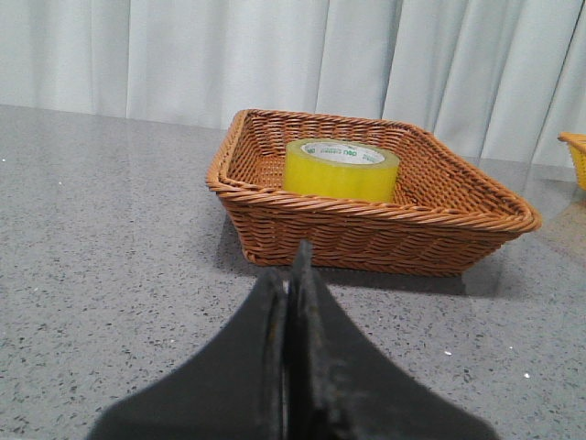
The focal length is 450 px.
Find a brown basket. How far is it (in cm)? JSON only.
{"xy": [450, 215], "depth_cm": 30.0}
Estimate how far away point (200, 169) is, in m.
0.556
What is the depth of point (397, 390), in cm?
6.7
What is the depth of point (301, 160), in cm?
40.6
